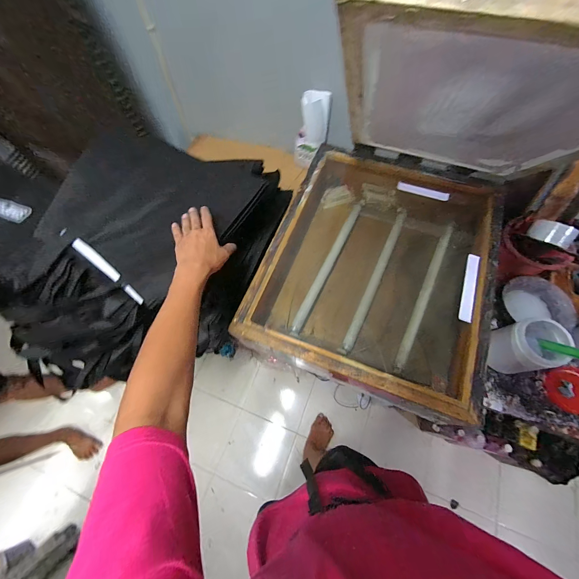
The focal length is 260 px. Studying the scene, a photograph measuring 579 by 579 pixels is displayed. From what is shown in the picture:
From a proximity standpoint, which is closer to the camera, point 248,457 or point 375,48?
point 375,48

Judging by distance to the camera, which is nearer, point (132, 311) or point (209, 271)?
point (209, 271)

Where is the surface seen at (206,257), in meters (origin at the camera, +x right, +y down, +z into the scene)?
(-0.145, -0.056, 0.457)

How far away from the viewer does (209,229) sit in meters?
0.496

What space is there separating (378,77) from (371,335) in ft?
1.623

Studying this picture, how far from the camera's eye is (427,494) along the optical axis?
3.779 feet

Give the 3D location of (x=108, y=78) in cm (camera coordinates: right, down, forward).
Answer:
(-57.9, -67.4, 83.6)

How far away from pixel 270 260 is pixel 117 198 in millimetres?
403

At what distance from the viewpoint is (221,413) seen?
1.296m

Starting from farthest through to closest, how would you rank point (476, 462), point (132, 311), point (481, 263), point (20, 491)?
point (20, 491)
point (476, 462)
point (481, 263)
point (132, 311)

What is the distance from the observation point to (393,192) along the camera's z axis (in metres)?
0.796

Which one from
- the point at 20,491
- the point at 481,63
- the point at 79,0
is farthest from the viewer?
the point at 20,491

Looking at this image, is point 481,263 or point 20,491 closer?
point 481,263

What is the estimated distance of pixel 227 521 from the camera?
44.62 inches

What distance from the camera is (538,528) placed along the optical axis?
0.985 meters

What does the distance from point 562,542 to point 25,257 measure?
8.282 feet

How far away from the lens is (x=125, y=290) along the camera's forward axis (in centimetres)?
52.6

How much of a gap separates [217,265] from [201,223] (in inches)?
4.25

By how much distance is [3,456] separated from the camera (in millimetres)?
972

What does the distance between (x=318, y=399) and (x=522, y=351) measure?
0.981 metres

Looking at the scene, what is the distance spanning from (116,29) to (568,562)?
233.8cm

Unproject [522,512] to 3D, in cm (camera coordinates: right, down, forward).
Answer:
(90.4, 86.3, 101.4)

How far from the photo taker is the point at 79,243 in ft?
1.969
